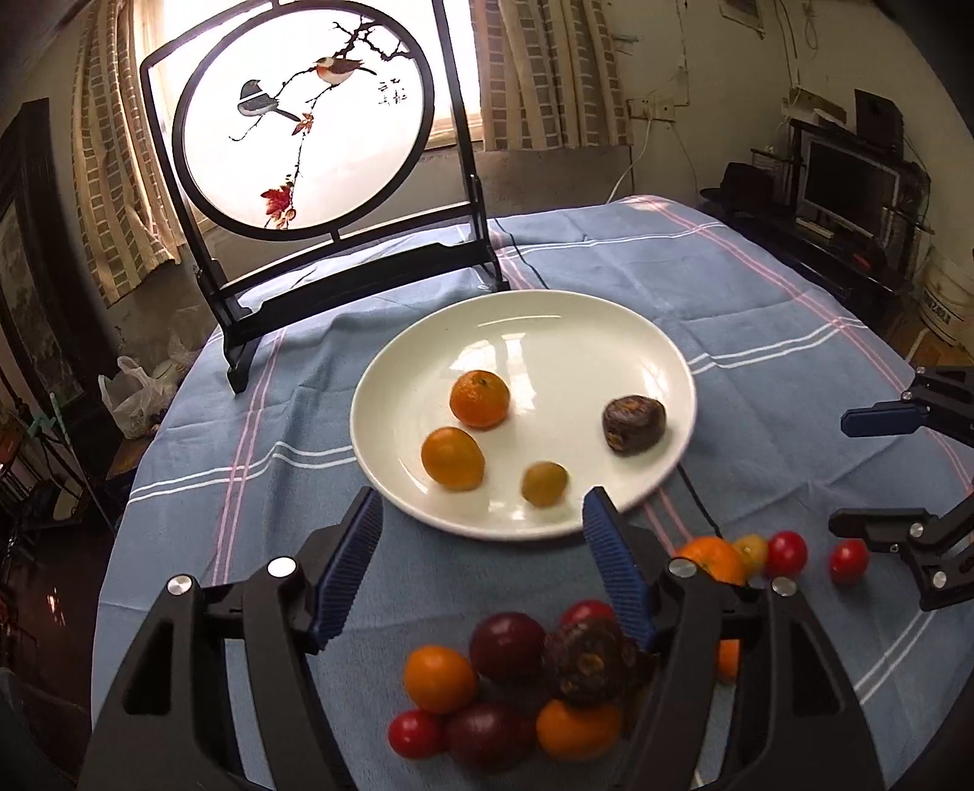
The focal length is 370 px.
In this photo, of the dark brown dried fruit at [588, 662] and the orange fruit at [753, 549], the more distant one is the orange fruit.
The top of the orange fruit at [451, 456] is 39mm above the tabletop.
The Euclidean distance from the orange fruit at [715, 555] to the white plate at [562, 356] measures 213mm.
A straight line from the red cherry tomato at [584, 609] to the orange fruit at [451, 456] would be 117mm long.
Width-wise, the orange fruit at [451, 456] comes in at 43mm.
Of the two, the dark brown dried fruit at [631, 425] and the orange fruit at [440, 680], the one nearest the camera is the orange fruit.
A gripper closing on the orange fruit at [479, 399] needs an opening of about 42mm.
